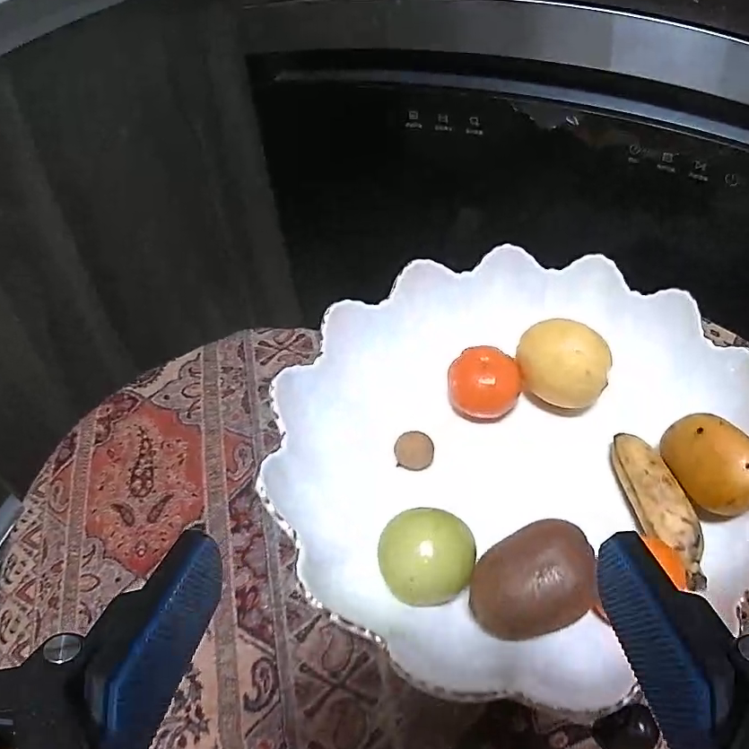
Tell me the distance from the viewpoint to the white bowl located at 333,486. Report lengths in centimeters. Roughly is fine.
30 centimeters

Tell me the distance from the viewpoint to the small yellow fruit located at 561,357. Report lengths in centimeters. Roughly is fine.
32 centimeters

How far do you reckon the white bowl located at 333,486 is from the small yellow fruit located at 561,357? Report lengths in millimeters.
152 millimeters

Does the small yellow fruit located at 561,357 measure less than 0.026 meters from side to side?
no

